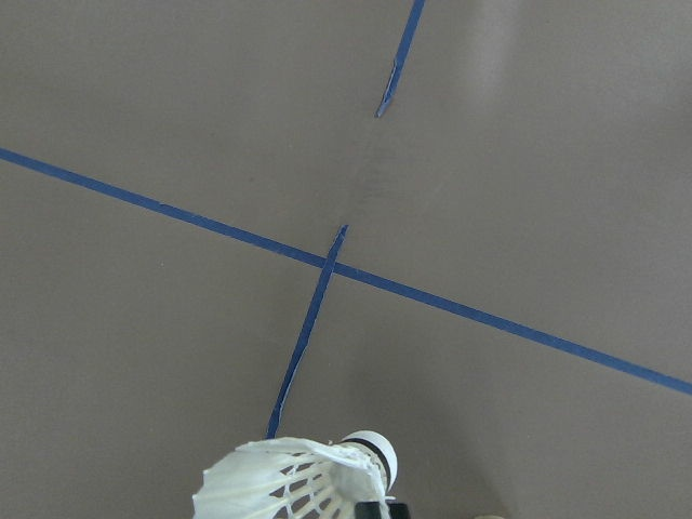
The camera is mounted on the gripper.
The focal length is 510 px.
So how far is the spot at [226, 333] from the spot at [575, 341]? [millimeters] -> 310 mm
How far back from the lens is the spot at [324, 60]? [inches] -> 18.7 in
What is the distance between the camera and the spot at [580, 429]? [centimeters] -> 44.2 cm
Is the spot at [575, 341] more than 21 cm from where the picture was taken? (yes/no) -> Yes
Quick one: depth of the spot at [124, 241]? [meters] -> 0.463 m
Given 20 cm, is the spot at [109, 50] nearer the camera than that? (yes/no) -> No
